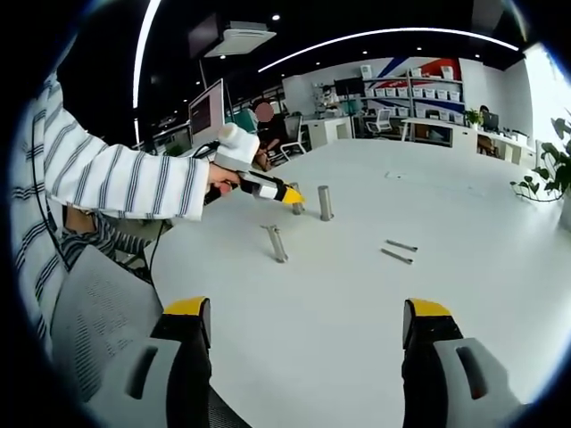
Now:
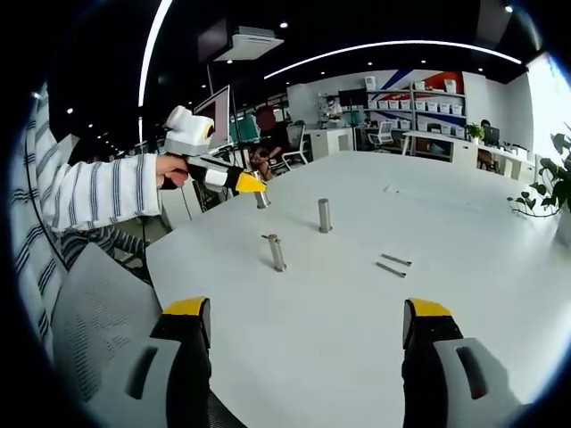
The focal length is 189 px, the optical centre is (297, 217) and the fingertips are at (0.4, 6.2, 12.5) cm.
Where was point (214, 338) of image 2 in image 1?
[214, 338]
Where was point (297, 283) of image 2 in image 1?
[299, 275]
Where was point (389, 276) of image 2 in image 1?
[394, 263]
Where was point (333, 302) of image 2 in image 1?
[336, 293]
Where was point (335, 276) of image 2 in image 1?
[338, 265]
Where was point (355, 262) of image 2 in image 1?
[357, 251]
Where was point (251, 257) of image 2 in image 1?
[252, 249]
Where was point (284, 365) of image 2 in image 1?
[287, 361]
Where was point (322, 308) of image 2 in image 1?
[326, 300]
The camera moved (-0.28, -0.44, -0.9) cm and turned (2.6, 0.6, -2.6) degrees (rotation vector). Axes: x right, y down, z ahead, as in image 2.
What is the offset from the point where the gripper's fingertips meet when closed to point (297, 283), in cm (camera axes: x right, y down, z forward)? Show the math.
Same point in image 1: (299, 275)
Lens distortion: small
With the camera's turn undone = (299, 275) rotated by (-2.6, -0.6, 2.6) degrees = (294, 285)
Parallax in x = 294 - 297 = -3 px, too small to triangulate
Estimated depth ≈ 25.9 cm
Right of the camera ≈ 0.0 cm
Down from the camera ≈ 9.5 cm
From the fingertips = (right, down, depth) - fingertips = (0.0, 9.5, 25.9) - (0.4, 6.2, 12.5) = (-0.4, 3.3, 13.4) cm
Between the fingers? no
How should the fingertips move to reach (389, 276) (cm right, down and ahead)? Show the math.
Same point in image 1: (394, 263)
Lens distortion: too large to triangulate
Estimated depth ≈ 23.9 cm
Right of the camera ≈ 13.1 cm
Down from the camera ≈ 8.4 cm
From the fingertips = (right, down, depth) - fingertips = (13.1, 8.4, 23.9) - (0.4, 6.2, 12.5) = (12.7, 2.2, 11.4) cm
Between the fingers? no
